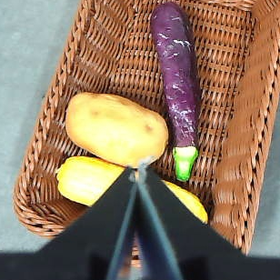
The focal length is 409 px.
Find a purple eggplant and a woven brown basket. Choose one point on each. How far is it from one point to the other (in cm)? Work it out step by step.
Purple eggplant: at (176, 74), depth ≈ 37.1 cm
Woven brown basket: at (263, 87), depth ≈ 34.7 cm
Gap in the image plane ≈ 7.2 cm
Depth gap = 37.1 - 34.7 = 2.4 cm
Total distance = √(gap in the image plane² + depth gap²) = √(7.2² + 2.4²) = 7.6 cm
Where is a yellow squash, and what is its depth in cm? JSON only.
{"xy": [83, 180], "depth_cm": 34.8}
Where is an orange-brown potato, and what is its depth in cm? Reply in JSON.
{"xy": [115, 128], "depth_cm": 34.2}
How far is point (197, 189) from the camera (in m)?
0.374
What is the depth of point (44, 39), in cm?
45.9
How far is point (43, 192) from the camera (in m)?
0.354
